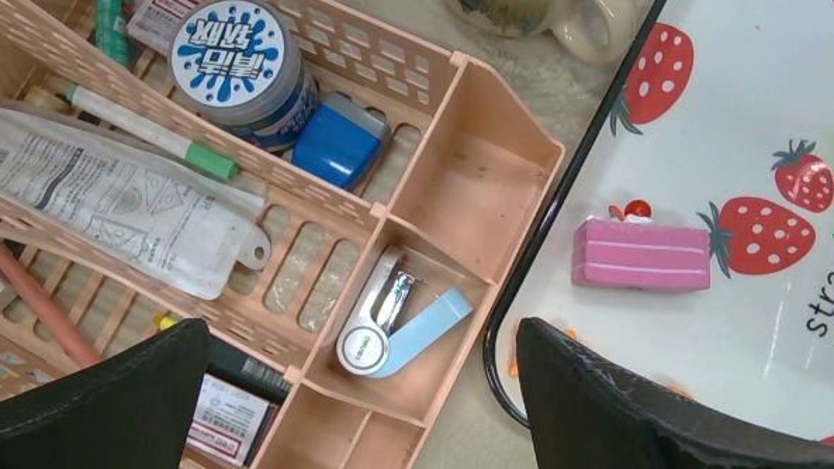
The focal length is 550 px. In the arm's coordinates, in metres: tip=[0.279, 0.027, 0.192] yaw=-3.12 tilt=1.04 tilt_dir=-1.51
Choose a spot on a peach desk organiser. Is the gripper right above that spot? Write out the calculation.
Peach desk organiser: at (457, 188)
Where the gripper would land: (389, 340)
Offset right in the picture ≈ 0.038 m
Offset up in the picture ≈ 0.091 m
Picture right, in the arm's axes = (cos(yaw), sin(yaw)) = (cos(-3.12), sin(-3.12)) = (-1.000, -0.022)
Picture up, in the arm's axes = (-sin(yaw), cos(yaw)) = (0.022, -1.000)
Move = offset right * picture right + offset up * picture up = 0.038 * (-1.000, -0.022) + 0.091 * (0.022, -1.000) = (-0.036, -0.092) m
Target = tip + move = (0.279, 0.027) + (-0.036, -0.092) = (0.243, -0.065) m
Length of the move = sqrt((-0.036)^2 + (-0.092)^2) = 0.099 m
Lined up (within 0.02 m)? 0.099 >= 0.02, so no
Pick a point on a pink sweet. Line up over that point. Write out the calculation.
Pink sweet: at (616, 254)
Where the gripper would land: (389, 340)
Offset right in the picture ≈ 0.119 m
Offset up in the picture ≈ 0.045 m
Picture right, in the arm's axes = (cos(yaw), sin(yaw)) = (cos(-3.12), sin(-3.12)) = (-1.000, -0.022)
Picture up, in the arm's axes = (-sin(yaw), cos(yaw)) = (0.022, -1.000)
Move = offset right * picture right + offset up * picture up = 0.119 * (-1.000, -0.022) + 0.045 * (0.022, -1.000) = (-0.118, -0.048) m
Target = tip + move = (0.279, 0.027) + (-0.118, -0.048) = (0.161, -0.021) m
Length of the move = sqrt((-0.118)^2 + (-0.048)^2) = 0.127 m
Lined up before the move (within 0.02 m)? 0.127 >= 0.02, so no
